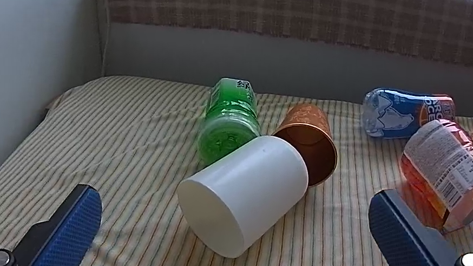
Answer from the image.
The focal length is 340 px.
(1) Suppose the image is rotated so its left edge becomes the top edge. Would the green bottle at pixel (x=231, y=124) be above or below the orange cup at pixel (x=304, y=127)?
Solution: above
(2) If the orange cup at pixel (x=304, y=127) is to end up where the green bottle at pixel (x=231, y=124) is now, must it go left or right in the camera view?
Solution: left
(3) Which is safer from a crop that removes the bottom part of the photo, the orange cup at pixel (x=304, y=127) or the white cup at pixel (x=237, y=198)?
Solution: the orange cup
